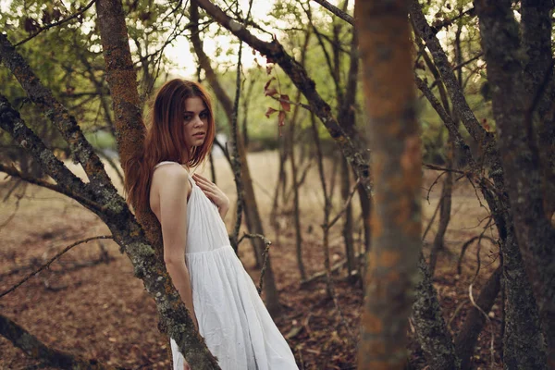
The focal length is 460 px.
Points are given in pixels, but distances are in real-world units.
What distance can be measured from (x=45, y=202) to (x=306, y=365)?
903 centimetres

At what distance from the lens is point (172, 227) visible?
2.01 metres

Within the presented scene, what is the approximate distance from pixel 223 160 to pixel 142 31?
811 inches

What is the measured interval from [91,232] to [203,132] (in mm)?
6929

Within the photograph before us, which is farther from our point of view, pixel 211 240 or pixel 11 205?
pixel 11 205

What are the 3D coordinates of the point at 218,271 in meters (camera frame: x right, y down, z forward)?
(-0.28, 0.42, 2.19)

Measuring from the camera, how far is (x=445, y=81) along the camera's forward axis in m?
2.18

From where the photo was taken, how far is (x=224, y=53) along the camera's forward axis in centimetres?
403

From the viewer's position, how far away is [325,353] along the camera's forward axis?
161 inches

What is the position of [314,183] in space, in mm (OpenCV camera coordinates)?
(1316, -49, 16016)

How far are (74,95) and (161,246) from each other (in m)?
2.54

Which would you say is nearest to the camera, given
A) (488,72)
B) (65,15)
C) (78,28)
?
(488,72)

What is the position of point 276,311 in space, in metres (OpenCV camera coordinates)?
(-0.02, 1.42, 5.14)

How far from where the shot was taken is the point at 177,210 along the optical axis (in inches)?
79.2

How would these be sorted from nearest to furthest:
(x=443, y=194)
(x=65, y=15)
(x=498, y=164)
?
1. (x=498, y=164)
2. (x=65, y=15)
3. (x=443, y=194)

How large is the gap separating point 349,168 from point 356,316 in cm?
241

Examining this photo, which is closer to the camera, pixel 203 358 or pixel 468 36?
pixel 203 358

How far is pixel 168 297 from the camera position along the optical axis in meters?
1.59

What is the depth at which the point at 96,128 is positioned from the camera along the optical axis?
15.4 ft

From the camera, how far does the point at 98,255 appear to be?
24.1ft

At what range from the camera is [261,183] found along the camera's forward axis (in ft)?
53.3

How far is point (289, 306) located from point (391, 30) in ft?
16.1

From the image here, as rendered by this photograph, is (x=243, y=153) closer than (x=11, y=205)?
Yes
